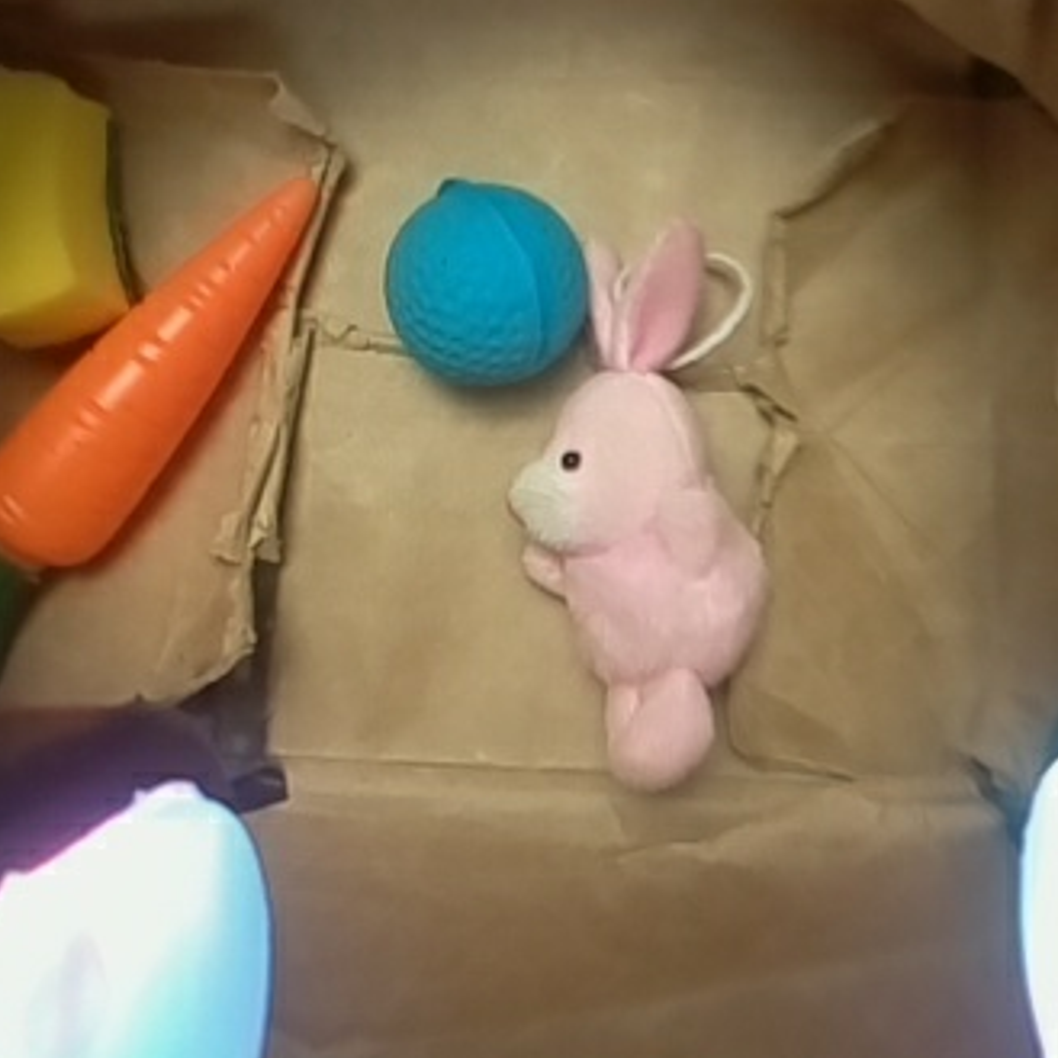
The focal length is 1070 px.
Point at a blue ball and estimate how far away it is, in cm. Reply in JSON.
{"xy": [487, 281], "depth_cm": 19.9}
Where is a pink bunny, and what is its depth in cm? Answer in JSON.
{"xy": [657, 570], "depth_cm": 20.0}
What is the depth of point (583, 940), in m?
0.191
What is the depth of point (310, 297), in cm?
23.3
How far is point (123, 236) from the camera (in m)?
0.228
